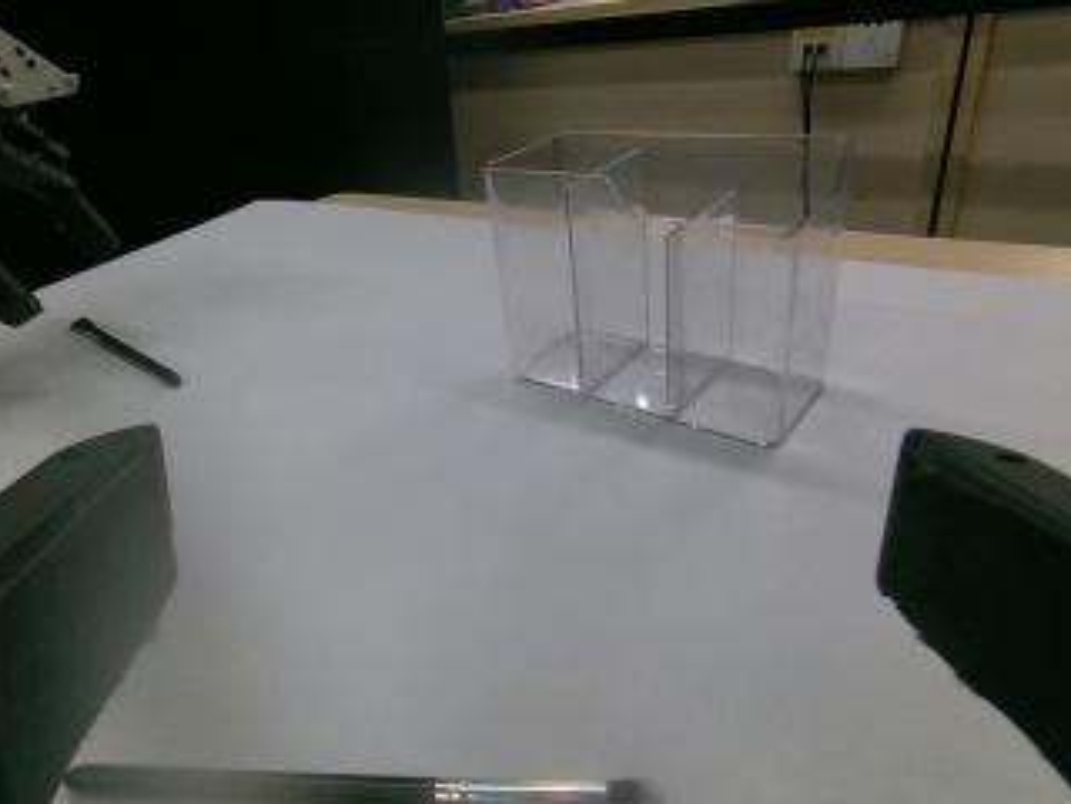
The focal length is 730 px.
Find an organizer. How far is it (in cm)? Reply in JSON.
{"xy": [667, 232], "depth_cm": 25.6}
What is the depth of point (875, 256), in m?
0.444
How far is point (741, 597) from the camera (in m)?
0.216
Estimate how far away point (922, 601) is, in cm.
8.7
